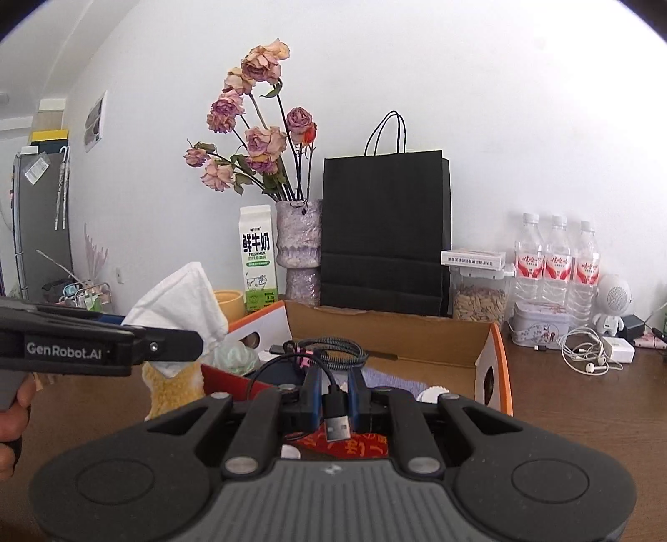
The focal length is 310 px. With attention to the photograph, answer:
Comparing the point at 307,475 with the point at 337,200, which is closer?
the point at 307,475

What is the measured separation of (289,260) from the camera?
2.196 feet

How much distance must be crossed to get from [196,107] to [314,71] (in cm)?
50.2

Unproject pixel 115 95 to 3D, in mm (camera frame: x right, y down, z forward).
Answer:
(-1261, -1182, 1142)

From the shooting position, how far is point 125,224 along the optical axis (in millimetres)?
1255

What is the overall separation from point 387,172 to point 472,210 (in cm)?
19.4

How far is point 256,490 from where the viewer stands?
47mm

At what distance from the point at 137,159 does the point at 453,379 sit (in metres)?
1.482

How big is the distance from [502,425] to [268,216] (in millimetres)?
650

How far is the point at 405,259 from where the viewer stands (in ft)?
1.832

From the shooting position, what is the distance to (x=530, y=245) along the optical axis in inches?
20.00

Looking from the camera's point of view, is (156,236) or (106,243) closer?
(156,236)

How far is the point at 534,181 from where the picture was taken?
49.2 cm

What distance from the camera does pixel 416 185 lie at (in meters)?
0.514

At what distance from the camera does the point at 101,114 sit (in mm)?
1231

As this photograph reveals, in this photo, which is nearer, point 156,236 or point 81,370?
point 81,370

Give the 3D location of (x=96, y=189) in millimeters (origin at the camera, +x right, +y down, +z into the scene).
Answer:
(-1454, -685, 1388)

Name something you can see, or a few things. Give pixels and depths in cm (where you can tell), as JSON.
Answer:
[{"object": "black USB cable", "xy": [336, 420]}, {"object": "yellow-and-white plush toy", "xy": [171, 387], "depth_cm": 23.7}, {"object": "wad", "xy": [179, 302], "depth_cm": 17.2}, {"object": "box", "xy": [396, 337], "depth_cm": 43.9}]
